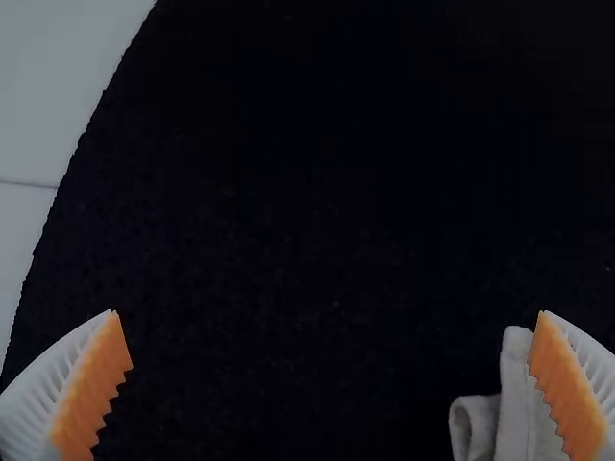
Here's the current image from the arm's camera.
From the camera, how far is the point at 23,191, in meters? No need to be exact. Approx. 0.26 m
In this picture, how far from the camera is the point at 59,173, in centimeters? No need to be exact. Approx. 27 cm
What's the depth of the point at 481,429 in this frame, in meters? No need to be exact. Approx. 0.20 m
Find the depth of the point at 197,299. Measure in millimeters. Approx. 235 mm
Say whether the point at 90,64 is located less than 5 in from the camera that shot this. No
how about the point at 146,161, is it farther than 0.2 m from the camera Yes
